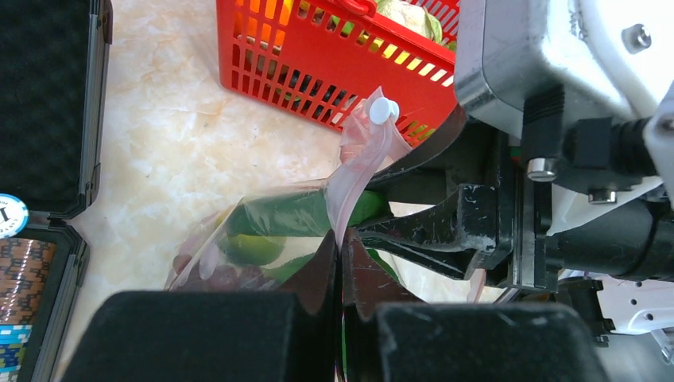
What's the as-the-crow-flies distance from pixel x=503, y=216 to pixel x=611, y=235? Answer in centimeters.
4.8 centimeters
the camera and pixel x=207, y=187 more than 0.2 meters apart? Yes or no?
Yes
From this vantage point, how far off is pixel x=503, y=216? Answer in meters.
0.115 meters
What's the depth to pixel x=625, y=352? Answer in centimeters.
58.0 centimeters
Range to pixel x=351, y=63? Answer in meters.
0.383 meters
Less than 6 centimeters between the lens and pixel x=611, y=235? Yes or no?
No
